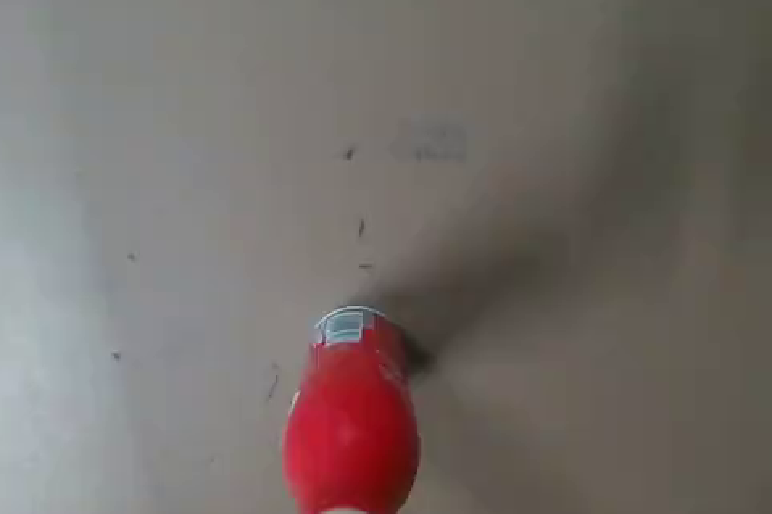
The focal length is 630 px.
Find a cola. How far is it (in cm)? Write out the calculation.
Pixel: (352, 442)
Opposite edges: (284, 472), (416, 472)
Apparent size = 416 − 284 = 132 px
Physical size ≈ 4.3 cm
Distance = focal length × physical size / apparent size = 630 × 4.3 / 132 = 20.5 cm
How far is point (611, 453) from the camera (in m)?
0.348
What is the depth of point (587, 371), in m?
0.332
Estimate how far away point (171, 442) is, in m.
0.350
